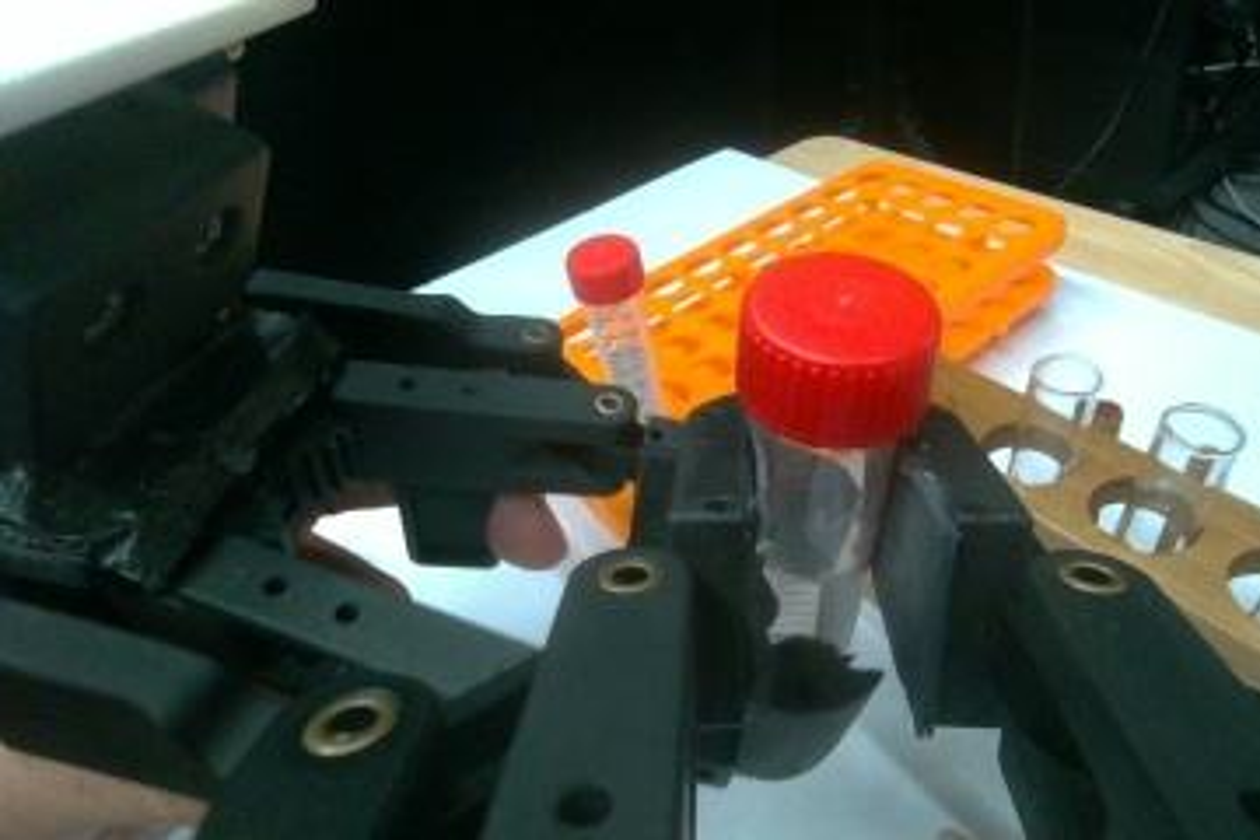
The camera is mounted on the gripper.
Operator: Judging by the image, how wide do you think the red cap seen at 841,323 is? [centimetres] Answer in JSON.
Robot: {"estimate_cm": 1.8}
Operator: What's the distance from my viewpoint to the red cap seen at 841,323? [centimetres] Answer in JSON.
Robot: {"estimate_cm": 6.8}
